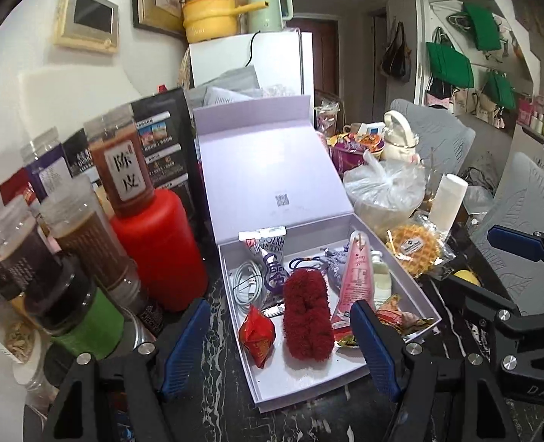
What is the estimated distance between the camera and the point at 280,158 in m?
0.394

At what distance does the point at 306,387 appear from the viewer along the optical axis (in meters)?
0.165

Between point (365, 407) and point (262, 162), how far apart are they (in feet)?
1.259

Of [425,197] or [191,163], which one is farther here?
[425,197]

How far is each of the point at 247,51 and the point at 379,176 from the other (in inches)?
30.69

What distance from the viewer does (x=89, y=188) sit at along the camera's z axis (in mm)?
156

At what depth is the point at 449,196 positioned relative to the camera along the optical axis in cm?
32.5

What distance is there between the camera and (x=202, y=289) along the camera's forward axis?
31.3 cm

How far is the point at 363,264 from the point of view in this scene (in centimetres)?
28.2

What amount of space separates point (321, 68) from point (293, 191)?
3760mm

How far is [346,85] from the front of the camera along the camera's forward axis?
3.064 metres

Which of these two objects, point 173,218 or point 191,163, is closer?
point 173,218

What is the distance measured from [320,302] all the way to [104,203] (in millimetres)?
294

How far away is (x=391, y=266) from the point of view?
0.287 metres

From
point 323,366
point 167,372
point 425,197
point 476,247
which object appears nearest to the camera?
point 167,372

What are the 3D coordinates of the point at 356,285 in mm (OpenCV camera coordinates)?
(106, 79, 271)

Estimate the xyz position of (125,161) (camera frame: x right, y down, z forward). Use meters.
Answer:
(-0.149, -0.063, 0.200)

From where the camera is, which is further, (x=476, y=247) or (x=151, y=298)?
(x=476, y=247)

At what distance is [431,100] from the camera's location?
134.8 cm

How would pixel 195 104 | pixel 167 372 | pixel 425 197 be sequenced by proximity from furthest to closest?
pixel 195 104 > pixel 425 197 > pixel 167 372

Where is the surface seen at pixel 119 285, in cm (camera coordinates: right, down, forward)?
(-15.2, 6.0, 19.0)

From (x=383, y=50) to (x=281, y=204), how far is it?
297.8cm

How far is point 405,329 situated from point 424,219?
0.218 metres
